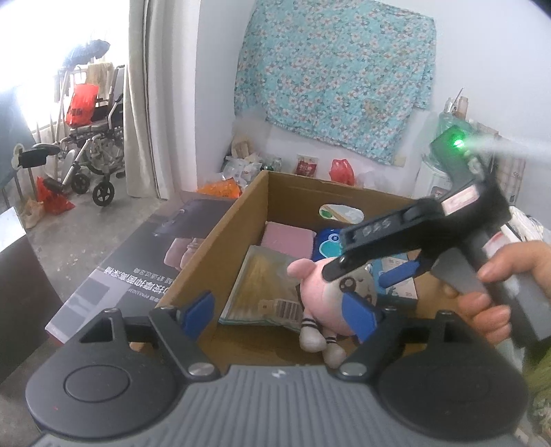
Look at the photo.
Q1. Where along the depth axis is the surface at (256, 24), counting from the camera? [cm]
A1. 132.6 cm.

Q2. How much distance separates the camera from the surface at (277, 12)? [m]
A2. 1.257 m.

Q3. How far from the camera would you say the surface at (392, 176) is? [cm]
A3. 171.7 cm.

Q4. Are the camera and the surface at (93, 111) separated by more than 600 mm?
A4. Yes.

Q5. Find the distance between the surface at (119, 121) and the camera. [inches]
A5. 50.3 in.

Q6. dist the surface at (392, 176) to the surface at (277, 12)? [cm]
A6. 143.1 cm.

